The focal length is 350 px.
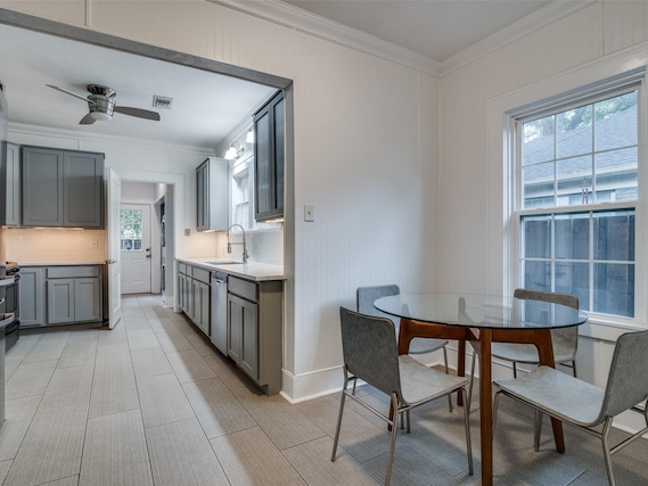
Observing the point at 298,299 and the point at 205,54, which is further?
the point at 298,299

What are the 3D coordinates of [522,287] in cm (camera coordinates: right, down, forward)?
(157, 35, 280)

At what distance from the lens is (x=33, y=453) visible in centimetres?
184

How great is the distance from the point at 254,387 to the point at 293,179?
165 centimetres

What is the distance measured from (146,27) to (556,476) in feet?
10.5

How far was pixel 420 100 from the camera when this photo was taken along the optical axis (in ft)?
10.4

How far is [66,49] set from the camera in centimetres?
274

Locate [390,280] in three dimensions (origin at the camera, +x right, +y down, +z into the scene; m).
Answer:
(0.57, 0.32, 3.01)

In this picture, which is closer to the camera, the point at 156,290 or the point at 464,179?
the point at 464,179

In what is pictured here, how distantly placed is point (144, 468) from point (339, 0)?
3.02 meters

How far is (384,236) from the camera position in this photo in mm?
2981

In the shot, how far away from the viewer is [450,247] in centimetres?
323

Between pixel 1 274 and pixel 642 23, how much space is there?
400cm

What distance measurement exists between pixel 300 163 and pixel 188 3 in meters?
1.17

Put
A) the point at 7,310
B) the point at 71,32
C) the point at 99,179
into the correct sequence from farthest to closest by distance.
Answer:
the point at 99,179
the point at 7,310
the point at 71,32

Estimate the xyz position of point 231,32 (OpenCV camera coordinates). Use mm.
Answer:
(-598, -1363, 2234)

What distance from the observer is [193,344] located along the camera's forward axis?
3.89 meters

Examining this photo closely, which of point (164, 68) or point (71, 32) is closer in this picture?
point (71, 32)

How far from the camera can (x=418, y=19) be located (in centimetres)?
256

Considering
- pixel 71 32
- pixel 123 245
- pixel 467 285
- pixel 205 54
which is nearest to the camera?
pixel 71 32

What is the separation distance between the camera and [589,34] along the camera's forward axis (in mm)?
2284

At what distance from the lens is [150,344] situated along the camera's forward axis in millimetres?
3882

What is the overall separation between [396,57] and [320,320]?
7.53ft
